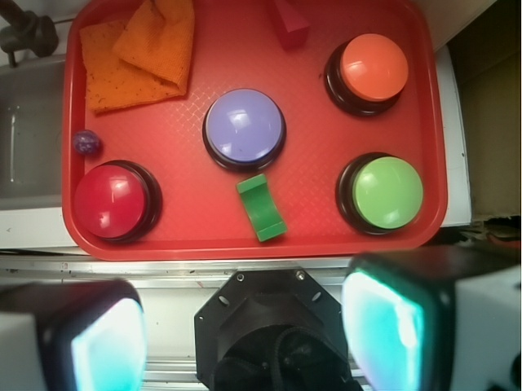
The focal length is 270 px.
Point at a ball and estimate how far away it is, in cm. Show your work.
Pixel: (86, 142)
Edges: (72, 142), (100, 142)
Span in the image = 100 - 72 = 28 px
Physical span: about 2.7 cm
Depth = focal length * physical span / span in the image = 270 * 2.7 / 28 = 26.0 cm
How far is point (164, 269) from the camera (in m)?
0.29
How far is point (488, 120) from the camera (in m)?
0.27
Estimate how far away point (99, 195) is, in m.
0.25
